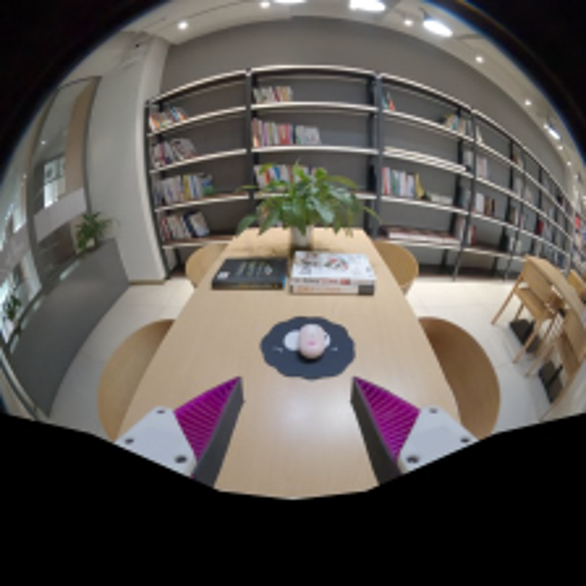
(1) Under 4.8 m from the camera, the spot at (119,268)?
Solution: yes
(2) quick check: the spot at (145,226) or the spot at (205,351) closer to cam?
Solution: the spot at (205,351)
(3) Estimate the real-world distance between the spot at (205,351) and the spot at (472,372).
Solution: roughly 0.75 m
(4) I want to know how far the spot at (472,200) is from the spot at (446,179).
Solution: roughly 0.39 m
(5) Estimate the distance between the camera and the spot at (472,200).
Solution: roughly 1.67 m
(6) Tell me the distance between the camera and the spot at (472,372).
Solution: roughly 0.48 m
(7) Tell me how far into the scene the spot at (181,228) sits, measured from the camera.
Solution: roughly 2.18 m
